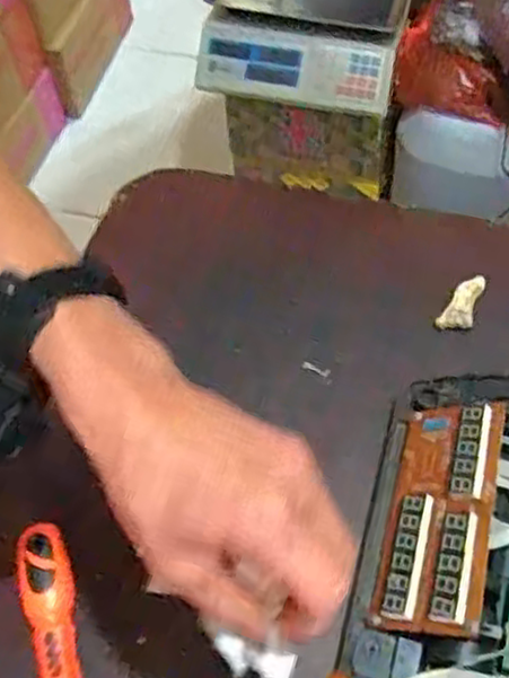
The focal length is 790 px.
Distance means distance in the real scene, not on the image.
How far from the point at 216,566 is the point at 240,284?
1.285ft

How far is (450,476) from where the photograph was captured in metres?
0.531

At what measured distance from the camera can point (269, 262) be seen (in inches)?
29.33

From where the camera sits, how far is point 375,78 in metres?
1.205

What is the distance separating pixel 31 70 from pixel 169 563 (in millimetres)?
1487

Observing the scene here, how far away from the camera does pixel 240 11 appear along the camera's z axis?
126.5 cm

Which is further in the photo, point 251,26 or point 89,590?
point 251,26

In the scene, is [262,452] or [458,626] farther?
[458,626]

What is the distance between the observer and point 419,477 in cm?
54.9

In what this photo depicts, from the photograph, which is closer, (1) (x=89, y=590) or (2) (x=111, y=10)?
(1) (x=89, y=590)

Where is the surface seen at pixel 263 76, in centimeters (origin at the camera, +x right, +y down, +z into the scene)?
(1.5, -44.6, 128.3)

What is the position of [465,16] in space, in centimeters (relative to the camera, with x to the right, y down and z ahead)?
(34.1, -52.1, 119.3)

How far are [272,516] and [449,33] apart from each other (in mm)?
1090

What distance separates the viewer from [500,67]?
116.8 centimetres

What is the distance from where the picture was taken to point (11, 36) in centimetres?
158.2

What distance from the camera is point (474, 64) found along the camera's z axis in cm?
119.9

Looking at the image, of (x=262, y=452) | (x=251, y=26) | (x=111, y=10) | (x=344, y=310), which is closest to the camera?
(x=262, y=452)

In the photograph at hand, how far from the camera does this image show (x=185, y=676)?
544mm

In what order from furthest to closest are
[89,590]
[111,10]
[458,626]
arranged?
[111,10] > [89,590] > [458,626]

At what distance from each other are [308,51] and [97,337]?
39.07 inches

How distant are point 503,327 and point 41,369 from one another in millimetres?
444

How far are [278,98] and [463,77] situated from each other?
1.032 ft

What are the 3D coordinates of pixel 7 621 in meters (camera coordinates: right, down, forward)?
(-0.166, 0.187, 0.577)
